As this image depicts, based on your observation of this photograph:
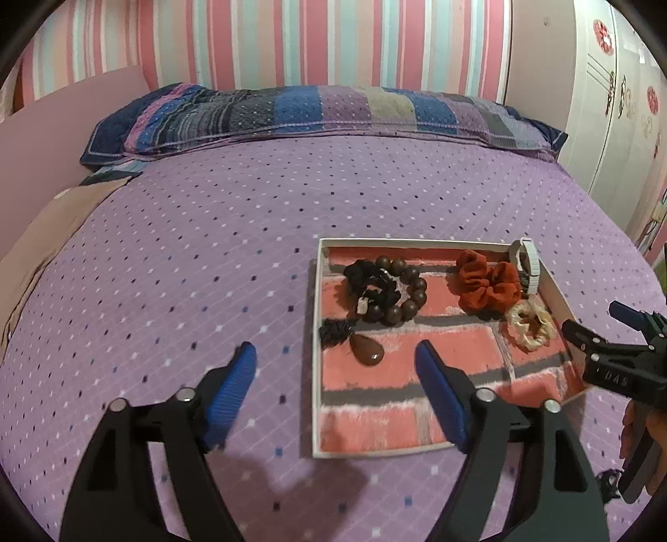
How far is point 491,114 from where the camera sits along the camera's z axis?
2.684 ft

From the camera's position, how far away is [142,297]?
290 mm

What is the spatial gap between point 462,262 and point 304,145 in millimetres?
590

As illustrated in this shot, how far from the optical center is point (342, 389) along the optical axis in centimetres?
21.6

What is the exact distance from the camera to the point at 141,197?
1.682 feet

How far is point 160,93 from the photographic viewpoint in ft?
2.874

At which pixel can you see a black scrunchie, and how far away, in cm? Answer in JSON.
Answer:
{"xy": [375, 287], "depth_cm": 27.6}

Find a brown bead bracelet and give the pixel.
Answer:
(411, 292)

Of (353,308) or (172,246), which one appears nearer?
(353,308)

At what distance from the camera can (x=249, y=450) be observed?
0.173 metres

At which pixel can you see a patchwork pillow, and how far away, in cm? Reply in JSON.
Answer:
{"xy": [316, 112], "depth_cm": 73.6}

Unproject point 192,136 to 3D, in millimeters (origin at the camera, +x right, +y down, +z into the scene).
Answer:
(-516, -499, 735)

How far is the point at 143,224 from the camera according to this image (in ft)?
1.375

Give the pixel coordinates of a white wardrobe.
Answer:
(616, 104)

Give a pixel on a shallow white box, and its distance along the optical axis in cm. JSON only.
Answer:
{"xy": [317, 333], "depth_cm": 22.6}

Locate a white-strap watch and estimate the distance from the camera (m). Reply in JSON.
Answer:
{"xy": [530, 264], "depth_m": 0.274}

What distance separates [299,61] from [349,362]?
1.497 metres

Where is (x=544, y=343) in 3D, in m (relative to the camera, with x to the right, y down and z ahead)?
(0.267, 0.089, 0.235)

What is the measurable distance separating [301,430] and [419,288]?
19.5 centimetres

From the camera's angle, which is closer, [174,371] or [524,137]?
[174,371]

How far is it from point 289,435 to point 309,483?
0.048m

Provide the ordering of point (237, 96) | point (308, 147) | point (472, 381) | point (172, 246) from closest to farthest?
point (472, 381)
point (172, 246)
point (308, 147)
point (237, 96)

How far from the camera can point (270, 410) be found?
20.3 centimetres
